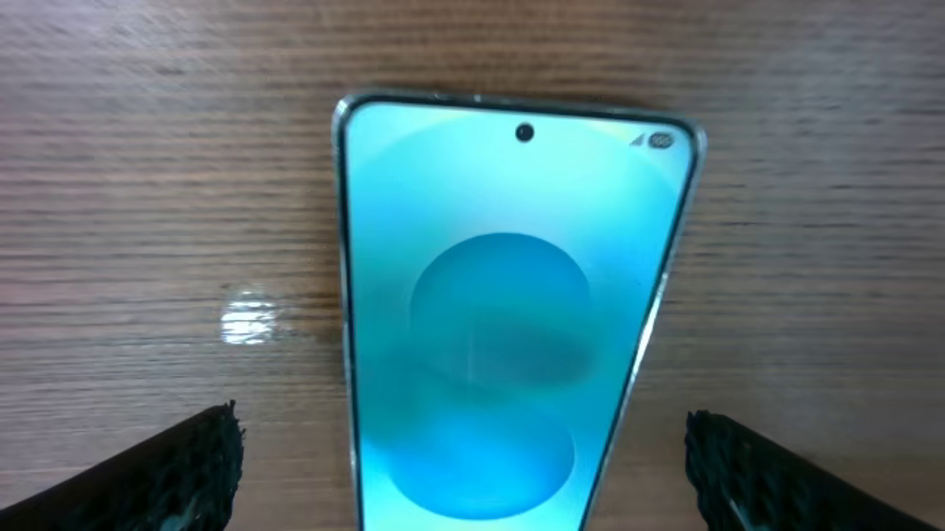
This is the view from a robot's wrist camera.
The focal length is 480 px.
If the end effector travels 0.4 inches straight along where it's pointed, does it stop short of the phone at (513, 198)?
yes
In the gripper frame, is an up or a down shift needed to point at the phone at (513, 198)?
up
